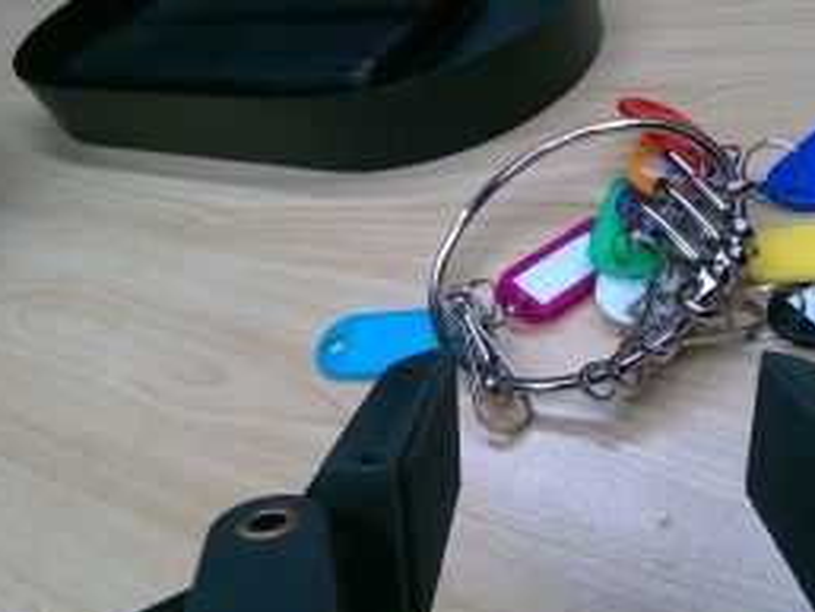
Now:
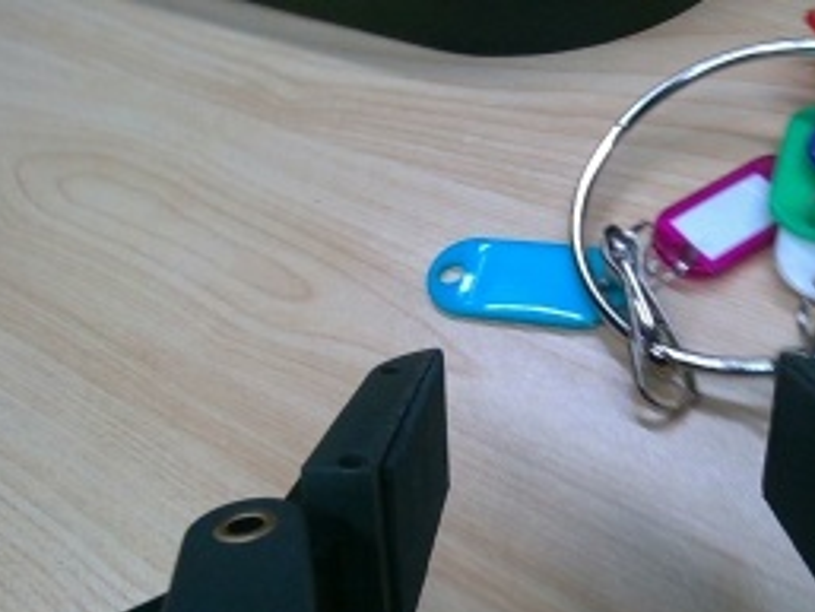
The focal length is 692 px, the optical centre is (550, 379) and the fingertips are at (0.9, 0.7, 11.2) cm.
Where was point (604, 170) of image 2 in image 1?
[458, 245]
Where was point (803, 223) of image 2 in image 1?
[614, 264]
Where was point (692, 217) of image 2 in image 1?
[531, 273]
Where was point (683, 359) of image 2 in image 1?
[514, 385]
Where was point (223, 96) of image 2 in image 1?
[160, 231]
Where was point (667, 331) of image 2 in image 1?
[503, 365]
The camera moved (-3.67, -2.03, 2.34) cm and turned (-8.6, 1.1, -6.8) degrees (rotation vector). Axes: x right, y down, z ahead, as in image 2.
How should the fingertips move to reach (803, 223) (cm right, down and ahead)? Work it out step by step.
Same point in image 1: (614, 264)
Lens distortion: small
Without the rotation = (614, 264) rotated by (8.6, -1.1, 6.8) degrees = (623, 162)
Disparity in x = 623 − 803 = -180 px
Pixels from centre = 623 − 550 = 73 px
Depth = (focal length × move right − pixels from centre × move ahead) / disparity = (692 × (-3.67) − 73 × 2.34) / (-180) = (-2539.64 − 170.82) / (-180) = -2710.46 / (-180) = 15.1 cm
Right of the camera = (x − centre x) × depth / focal length = (803 − 550) × 15.1 / 692 = 5.5 cm
Down from the camera = (y − centre y) × depth / focal length = (223 − 379) × 15.1 / 692 = -3.4 cm
Offset = (right, down, depth) − fingertips = (5.5, -3.4, 15.1) − (0.9, 0.7, 11.2) = (4.6, -4.1, 3.9) cm
Would closing now pinch that exact spot? no
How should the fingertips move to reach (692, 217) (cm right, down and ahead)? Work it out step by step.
Same point in image 1: (531, 273)
Lens distortion: small
Without the rotation = (531, 273) rotated by (8.6, -1.1, 6.8) degrees = (536, 161)
Disparity in x = 536 − 692 = -156 px
Pixels from centre = 536 − 550 = -14 px
Depth = (focal length × move right − pixels from centre × move ahead) / disparity = (692 × (-3.67) − (-14) × 2.34) / (-156) = (-2539.64 − (-32.76)) / (-156) = -2506.88 / (-156) = 16.1 cm
Right of the camera = (x − centre x) × depth / focal length = (692 − 550) × 16.1 / 692 = 3.3 cm
Down from the camera = (y − centre y) × depth / focal length = (217 − 379) × 16.1 / 692 = -3.8 cm
Offset = (right, down, depth) − fingertips = (3.3, -3.8, 16.1) − (0.9, 0.7, 11.2) = (2.4, -4.5, 4.9) cm
Would closing now pinch that exact spot? no
